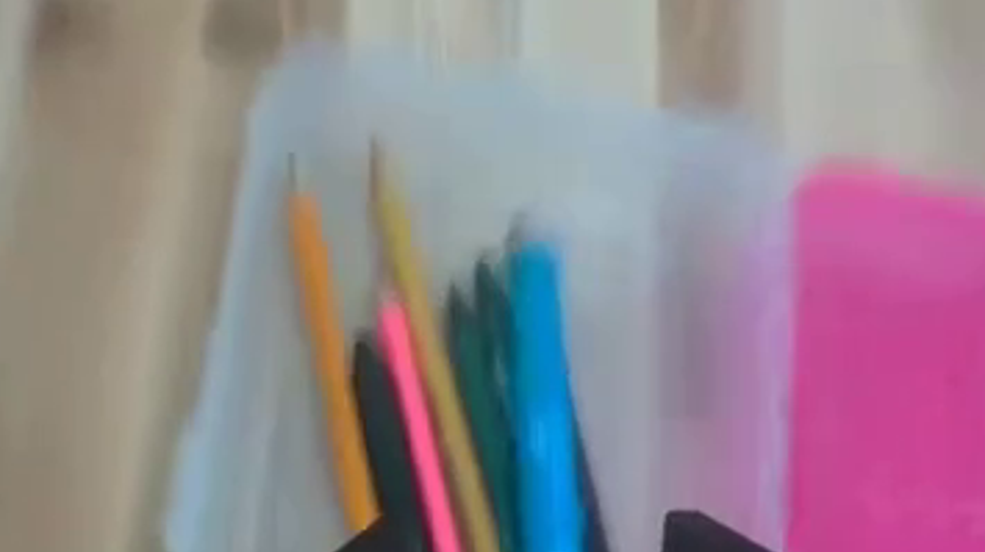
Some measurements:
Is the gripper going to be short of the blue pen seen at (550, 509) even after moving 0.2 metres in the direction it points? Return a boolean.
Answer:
False
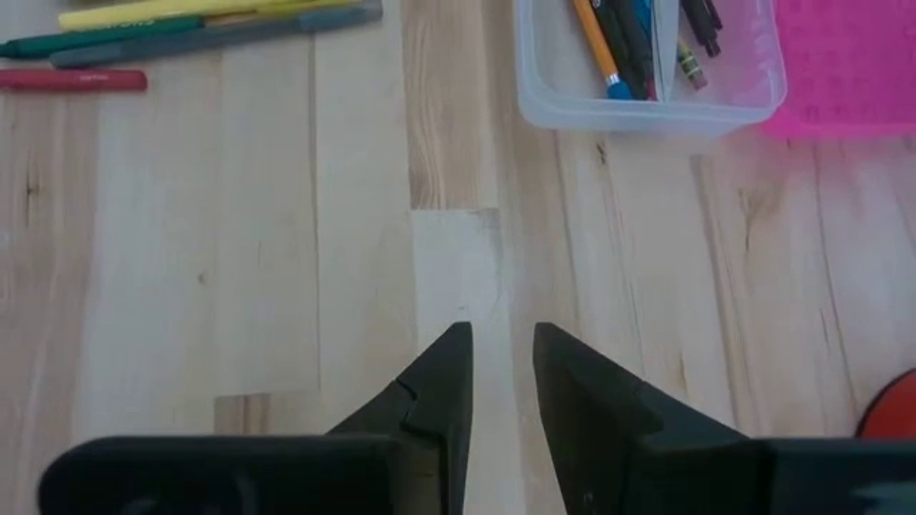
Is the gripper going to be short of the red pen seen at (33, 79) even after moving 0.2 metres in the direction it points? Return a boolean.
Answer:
False
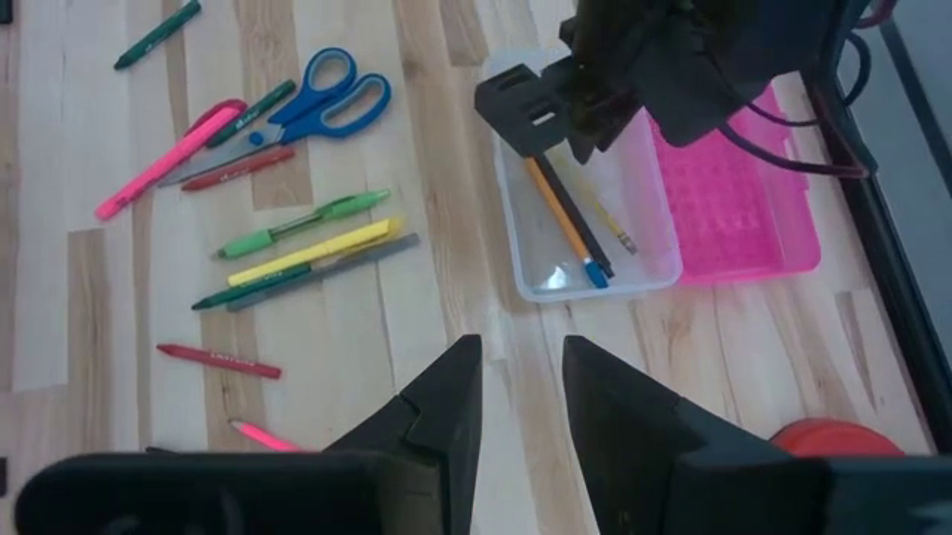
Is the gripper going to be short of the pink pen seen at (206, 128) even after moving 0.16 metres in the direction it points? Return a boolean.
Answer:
True
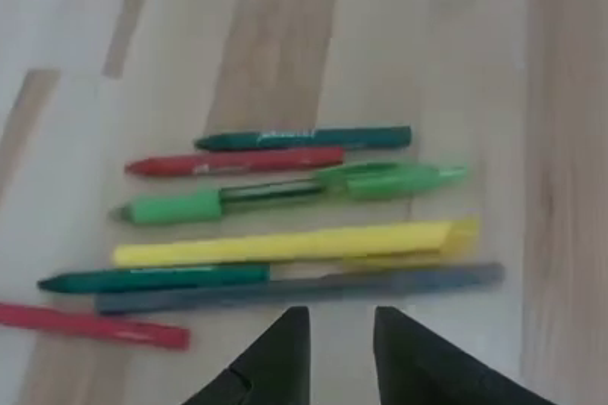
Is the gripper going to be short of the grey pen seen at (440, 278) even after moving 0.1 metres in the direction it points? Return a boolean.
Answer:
False
